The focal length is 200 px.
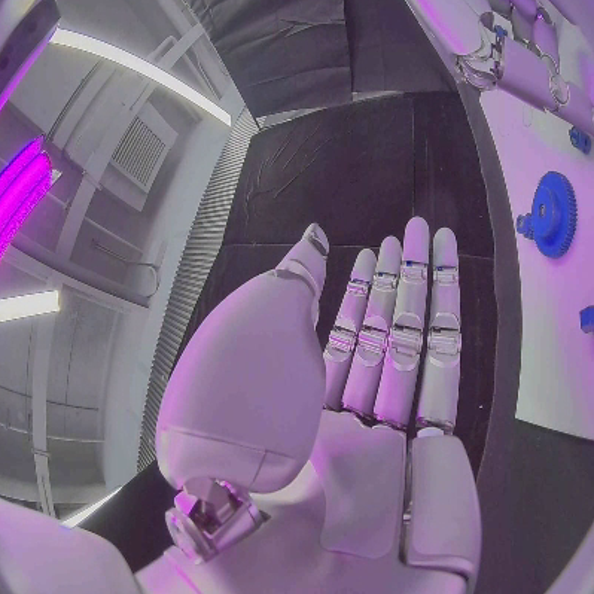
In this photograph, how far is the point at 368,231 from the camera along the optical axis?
2.504 ft

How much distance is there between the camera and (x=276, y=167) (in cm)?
113.4

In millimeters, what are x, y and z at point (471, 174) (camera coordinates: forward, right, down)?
(577, 711, -398)

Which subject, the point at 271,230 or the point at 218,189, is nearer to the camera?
the point at 271,230

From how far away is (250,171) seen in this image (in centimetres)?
125.5

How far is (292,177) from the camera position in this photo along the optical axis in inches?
41.05

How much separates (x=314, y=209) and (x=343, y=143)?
34.7cm

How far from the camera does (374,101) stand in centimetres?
88.3

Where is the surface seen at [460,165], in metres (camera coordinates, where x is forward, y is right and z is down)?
(0.602, 0.682, -0.436)

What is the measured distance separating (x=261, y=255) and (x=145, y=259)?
1636 millimetres

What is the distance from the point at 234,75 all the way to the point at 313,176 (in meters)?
0.835

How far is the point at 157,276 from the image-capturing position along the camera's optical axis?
1.703m

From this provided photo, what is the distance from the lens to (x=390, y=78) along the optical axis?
788 mm

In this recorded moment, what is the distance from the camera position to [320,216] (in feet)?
2.948

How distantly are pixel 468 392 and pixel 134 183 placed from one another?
2.864 m

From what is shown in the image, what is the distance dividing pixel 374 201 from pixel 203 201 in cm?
152.2

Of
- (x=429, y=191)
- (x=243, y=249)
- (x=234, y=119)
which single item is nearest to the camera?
(x=429, y=191)

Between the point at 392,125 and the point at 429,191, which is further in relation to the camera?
the point at 392,125

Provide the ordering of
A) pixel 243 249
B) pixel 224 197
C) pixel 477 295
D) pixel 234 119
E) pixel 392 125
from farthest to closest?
pixel 234 119, pixel 224 197, pixel 243 249, pixel 392 125, pixel 477 295

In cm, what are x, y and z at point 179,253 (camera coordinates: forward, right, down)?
(162.4, -106.5, -31.0)

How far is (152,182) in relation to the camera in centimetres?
180.0

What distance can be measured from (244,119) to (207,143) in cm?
57.9
